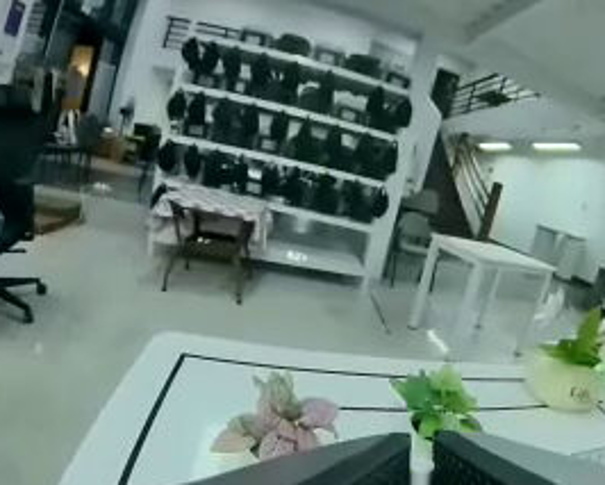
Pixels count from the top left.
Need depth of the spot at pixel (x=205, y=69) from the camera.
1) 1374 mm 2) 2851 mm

2)

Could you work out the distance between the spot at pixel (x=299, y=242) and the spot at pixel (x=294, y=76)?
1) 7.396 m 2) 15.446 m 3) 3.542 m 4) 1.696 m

4)

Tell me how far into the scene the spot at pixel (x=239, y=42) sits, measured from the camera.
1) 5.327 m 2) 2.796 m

2)

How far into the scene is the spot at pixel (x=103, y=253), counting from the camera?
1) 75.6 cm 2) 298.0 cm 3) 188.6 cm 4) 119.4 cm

2)

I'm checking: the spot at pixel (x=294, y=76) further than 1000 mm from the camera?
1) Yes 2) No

1)

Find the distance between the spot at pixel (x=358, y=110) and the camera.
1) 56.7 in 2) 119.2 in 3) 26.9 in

2)

